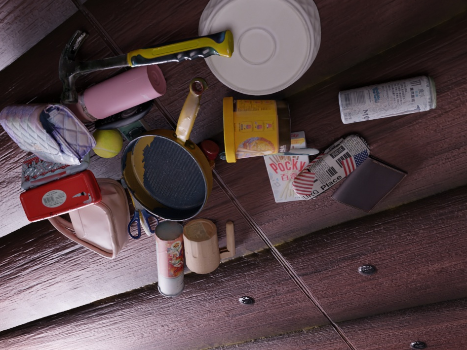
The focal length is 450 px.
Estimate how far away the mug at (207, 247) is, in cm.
106.6
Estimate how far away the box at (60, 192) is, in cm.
98.7
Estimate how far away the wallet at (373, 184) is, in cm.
90.4
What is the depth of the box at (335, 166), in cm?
86.8
